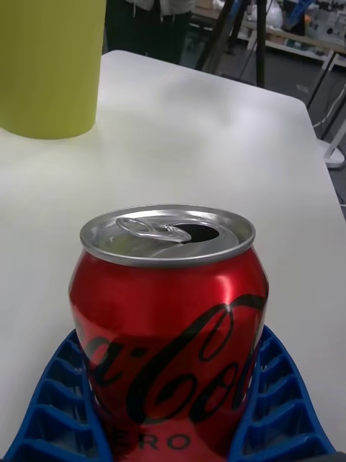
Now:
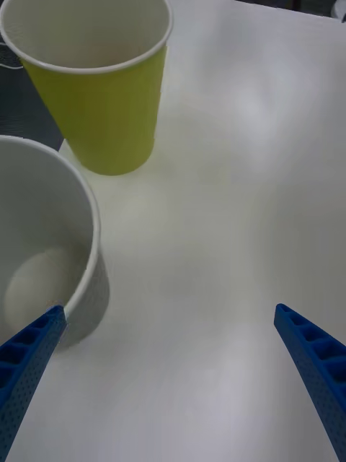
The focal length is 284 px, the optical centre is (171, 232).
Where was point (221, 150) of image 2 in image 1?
[169, 143]
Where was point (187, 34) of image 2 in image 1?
[156, 77]
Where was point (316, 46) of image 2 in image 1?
[274, 104]
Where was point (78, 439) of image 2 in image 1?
out of view
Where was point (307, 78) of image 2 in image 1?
[265, 118]
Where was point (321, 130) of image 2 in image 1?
[279, 150]
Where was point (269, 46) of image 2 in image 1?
[230, 96]
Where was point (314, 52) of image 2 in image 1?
[272, 107]
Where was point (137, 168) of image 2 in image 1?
[66, 138]
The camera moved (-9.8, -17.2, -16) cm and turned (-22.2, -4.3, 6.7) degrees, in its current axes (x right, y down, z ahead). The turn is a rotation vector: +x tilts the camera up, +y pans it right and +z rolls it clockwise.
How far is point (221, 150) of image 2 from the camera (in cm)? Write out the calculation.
Match in image 1: (169, 143)
Lens distortion: small
With the camera's turn undone = (169, 143) rotated by (22.2, 4.3, -6.7) degrees = (172, -3)
Disparity in y = -3 - 150 = -153 px
Pixels from centre = -3 - 232 = -235 px
Depth = (focal length · move down - pixels from centre · move ahead) / disparity = (284 · (-17.2) - (-235) · (-16)) / (-153) = (-4884.8 - 3760) / (-153) = -8644.8 / (-153) = 56.5 cm
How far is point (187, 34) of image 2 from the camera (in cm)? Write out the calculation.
Match in image 1: (156, 77)
Lens distortion: small
With the camera's turn undone = (156, 77) rotated by (22.2, 4.3, -6.7) degrees = (143, -112)
Disparity in y = -112 - 34 = -146 px
Pixels from centre = -112 - 232 = -344 px
Depth = (focal length · move down - pixels from centre · move ahead) / disparity = (284 · (-17.2) - (-344) · (-16)) / (-146) = (-4884.8 - 5504) / (-146) = -10388.8 / (-146) = 71.2 cm
